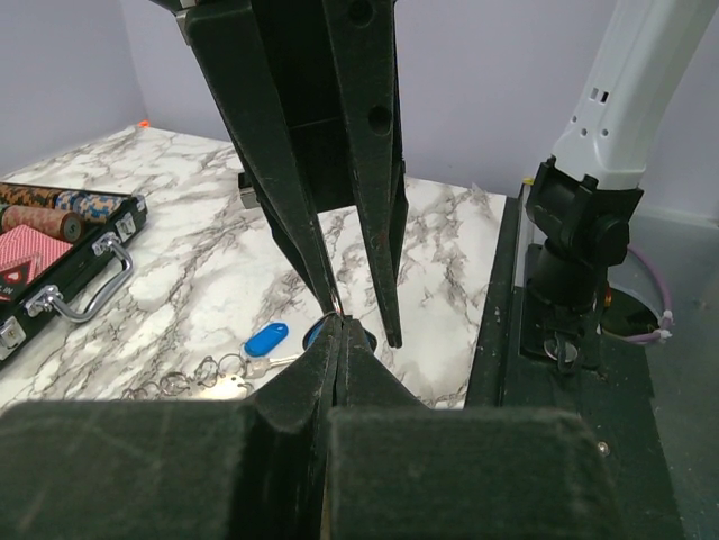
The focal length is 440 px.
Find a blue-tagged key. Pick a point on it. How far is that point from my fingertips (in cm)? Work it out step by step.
Where the fingertips would meet: pixel (343, 331), depth ≈ 14.9 cm
Blue-tagged key: pixel (271, 336), depth ≈ 40.6 cm
Ahead = object depth - fingertip depth = 40.6 - 14.9 = 25.7 cm
Right of the fingertips ≈ -7.8 cm
Down from the fingertips ≈ 3.8 cm
Total distance = sqrt(ahead^2 + right^2 + down^2) = sqrt(25.7^2 + (-7.8)^2 + 3.8^2) = 27.1 cm
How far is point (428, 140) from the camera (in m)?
0.73
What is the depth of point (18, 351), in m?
0.38
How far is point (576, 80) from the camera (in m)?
0.61
